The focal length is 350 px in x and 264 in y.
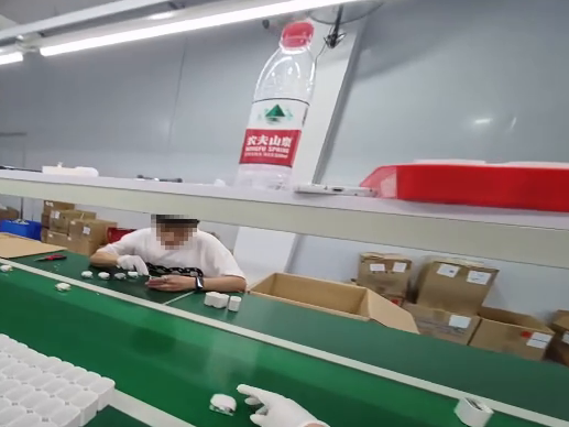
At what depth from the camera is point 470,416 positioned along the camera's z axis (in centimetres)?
69.3

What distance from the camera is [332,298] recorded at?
172.8cm

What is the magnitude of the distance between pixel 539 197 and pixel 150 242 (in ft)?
3.92

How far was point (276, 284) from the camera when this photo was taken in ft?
5.99

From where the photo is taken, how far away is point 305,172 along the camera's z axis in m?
3.71

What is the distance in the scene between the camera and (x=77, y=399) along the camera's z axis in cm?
38.7

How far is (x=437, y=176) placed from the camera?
1.277 feet

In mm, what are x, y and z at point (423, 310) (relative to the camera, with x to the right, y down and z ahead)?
(1059, 1061, 3354)

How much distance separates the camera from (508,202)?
0.40m

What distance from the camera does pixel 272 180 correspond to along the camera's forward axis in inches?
18.29

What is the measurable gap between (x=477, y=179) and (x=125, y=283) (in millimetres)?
1081

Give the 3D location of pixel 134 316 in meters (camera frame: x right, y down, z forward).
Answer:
(-0.369, 0.354, 0.827)

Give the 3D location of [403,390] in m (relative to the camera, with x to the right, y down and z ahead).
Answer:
(0.216, 0.437, 0.725)

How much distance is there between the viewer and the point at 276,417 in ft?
1.48
